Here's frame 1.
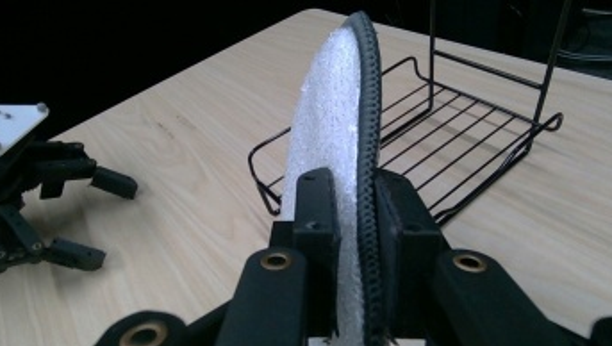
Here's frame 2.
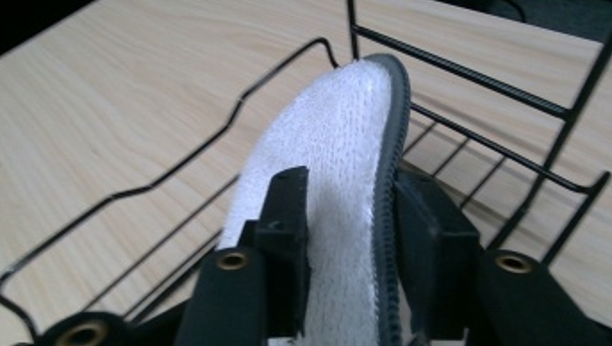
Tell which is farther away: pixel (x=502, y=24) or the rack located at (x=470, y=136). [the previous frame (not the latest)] I'd go with pixel (x=502, y=24).
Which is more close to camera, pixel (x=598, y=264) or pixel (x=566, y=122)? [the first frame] Pixel (x=598, y=264) is nearer.
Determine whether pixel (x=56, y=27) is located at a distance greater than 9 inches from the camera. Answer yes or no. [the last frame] Yes
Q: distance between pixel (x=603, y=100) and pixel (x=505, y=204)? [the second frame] 3.6 inches
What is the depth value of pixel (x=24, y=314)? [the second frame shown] The camera is 8.0 inches from pixel (x=24, y=314).
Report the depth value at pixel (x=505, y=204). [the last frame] Estimated at 7.4 inches.
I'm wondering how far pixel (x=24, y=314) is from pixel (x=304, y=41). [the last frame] I get 9.8 inches.
